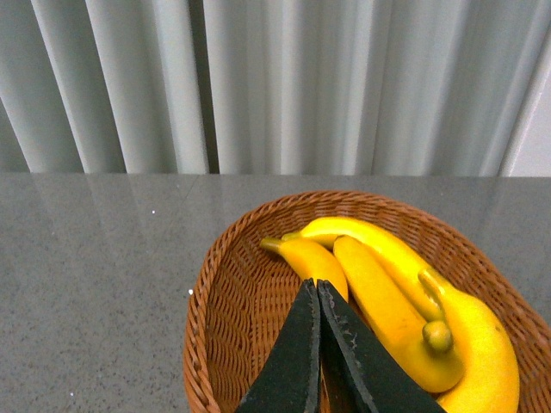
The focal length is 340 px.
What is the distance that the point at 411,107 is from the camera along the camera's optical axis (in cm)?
59.3

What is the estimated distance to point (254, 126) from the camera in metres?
0.62

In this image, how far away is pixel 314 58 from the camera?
1.803 feet

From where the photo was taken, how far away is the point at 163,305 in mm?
345

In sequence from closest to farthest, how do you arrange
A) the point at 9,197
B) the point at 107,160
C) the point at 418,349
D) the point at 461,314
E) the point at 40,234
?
1. the point at 418,349
2. the point at 461,314
3. the point at 40,234
4. the point at 9,197
5. the point at 107,160

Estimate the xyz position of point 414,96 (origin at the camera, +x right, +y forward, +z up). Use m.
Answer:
(0.237, 0.583, 0.195)

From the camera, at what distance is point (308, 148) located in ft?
2.06

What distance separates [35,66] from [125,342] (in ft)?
1.70

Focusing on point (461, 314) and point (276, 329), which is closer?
point (461, 314)

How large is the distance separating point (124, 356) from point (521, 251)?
0.46 m

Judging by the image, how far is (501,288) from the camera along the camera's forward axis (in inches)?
10.76

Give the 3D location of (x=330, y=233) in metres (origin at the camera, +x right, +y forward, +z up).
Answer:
(0.060, 0.382, -0.025)

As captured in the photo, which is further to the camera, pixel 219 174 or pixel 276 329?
pixel 219 174

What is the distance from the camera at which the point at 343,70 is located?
0.56 meters

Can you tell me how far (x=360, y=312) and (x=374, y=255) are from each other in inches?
2.64

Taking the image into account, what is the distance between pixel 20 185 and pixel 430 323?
0.68 m

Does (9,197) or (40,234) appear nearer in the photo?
(40,234)

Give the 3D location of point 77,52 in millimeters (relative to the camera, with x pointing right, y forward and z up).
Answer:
(-321, 550, 256)

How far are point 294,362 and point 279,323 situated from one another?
0.26 m

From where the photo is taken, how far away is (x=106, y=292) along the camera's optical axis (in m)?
0.36

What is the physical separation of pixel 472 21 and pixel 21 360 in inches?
27.74

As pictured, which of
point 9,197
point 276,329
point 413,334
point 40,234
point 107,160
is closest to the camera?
point 413,334

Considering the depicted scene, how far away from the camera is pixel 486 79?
56.7 cm
